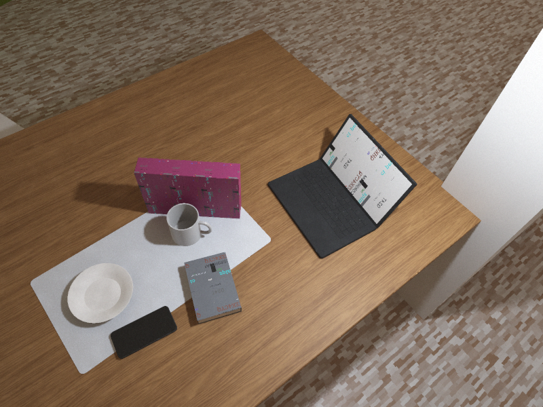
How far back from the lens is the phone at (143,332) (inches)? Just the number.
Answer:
42.8
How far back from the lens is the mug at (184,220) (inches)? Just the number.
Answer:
50.5
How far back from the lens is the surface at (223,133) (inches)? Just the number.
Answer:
58.8
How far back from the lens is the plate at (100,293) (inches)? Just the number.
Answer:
45.0
